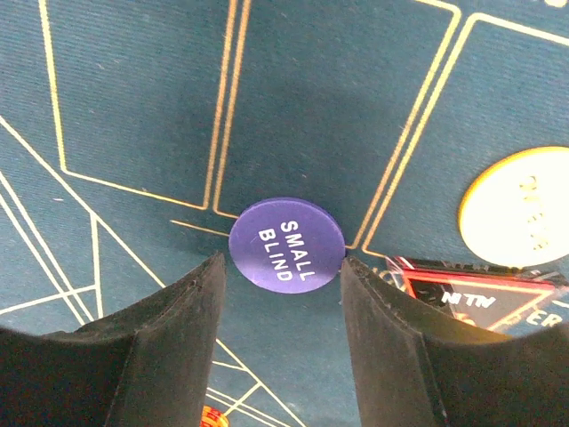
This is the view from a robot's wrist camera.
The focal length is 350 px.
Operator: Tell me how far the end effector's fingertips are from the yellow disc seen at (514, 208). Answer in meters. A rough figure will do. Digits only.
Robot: 0.09
